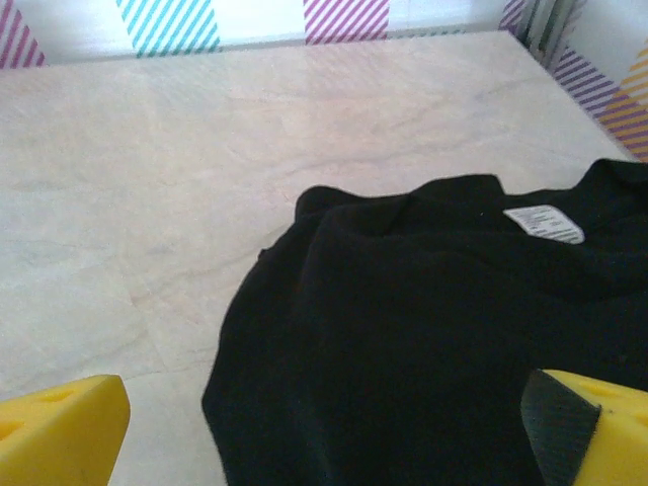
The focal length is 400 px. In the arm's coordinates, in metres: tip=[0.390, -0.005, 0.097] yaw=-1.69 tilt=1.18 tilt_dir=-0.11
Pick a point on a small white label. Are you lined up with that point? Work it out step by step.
Small white label: pixel (545, 223)
Where the gripper would land if it went straight down: (329, 476)
Error right in the image ≈ 0.106 m
Error up in the image ≈ 0.098 m
Image right, in the arm's axes = (cos(yaw), sin(yaw)) = (cos(-1.69), sin(-1.69)) = (-0.119, -0.993)
Image up, in the arm's axes = (-sin(yaw), cos(yaw)) = (0.993, -0.119)
Move = error right × image right + error up × image up = 0.106 × (-0.119, -0.993) + 0.098 × (0.993, -0.119) = (0.085, -0.117) m
New position = tip + move = (0.390, -0.005) + (0.085, -0.117) = (0.475, -0.122) m
Length of the move = √(0.085² + (-0.117)²) = 0.145 m
Lined up (within 0.02 m)? 0.145 ≥ 0.02, so no
